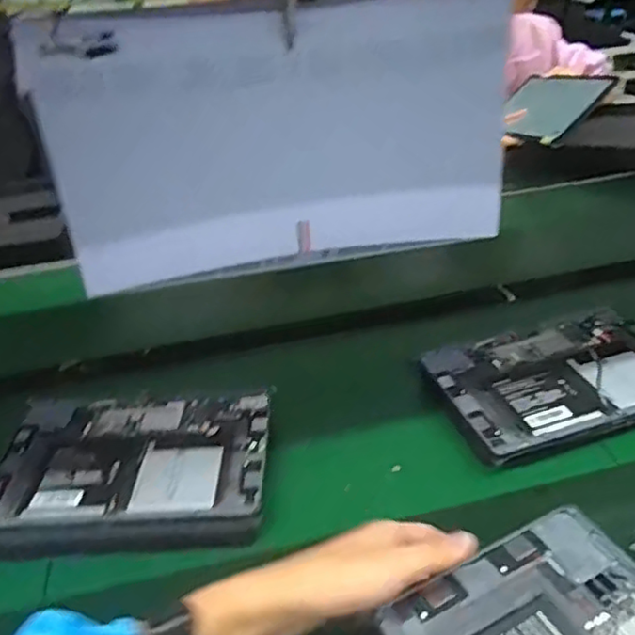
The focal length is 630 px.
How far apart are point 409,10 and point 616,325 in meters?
0.408

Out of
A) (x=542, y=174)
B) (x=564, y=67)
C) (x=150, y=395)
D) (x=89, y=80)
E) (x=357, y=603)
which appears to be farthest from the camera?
(x=564, y=67)

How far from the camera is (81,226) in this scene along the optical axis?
2.229ft

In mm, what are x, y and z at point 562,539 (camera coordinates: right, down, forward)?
(167, 152, 426)

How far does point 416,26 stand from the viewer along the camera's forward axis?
65.1cm

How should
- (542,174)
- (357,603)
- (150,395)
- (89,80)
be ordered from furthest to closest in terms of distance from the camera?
(542,174), (150,395), (89,80), (357,603)

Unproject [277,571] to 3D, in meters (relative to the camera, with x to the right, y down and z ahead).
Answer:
(-0.023, 0.150, 0.369)

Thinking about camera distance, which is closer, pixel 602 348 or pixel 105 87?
pixel 105 87

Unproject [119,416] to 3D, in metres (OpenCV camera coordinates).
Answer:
(-0.201, 0.101, 0.640)

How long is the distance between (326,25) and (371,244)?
0.807 ft

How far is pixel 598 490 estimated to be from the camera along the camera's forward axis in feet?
1.805

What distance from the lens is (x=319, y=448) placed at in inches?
23.33

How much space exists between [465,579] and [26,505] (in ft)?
1.230

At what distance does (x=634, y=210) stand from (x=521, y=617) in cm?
115.6

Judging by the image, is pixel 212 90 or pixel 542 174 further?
pixel 542 174

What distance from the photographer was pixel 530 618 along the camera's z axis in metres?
0.381

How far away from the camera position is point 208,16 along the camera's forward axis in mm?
570

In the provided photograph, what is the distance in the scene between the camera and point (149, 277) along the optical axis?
2.402ft

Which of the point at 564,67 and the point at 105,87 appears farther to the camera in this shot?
the point at 564,67

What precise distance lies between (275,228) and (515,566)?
1.446 ft

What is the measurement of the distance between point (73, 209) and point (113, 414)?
219mm

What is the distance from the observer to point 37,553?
20.70 inches

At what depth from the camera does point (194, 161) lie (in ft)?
2.174
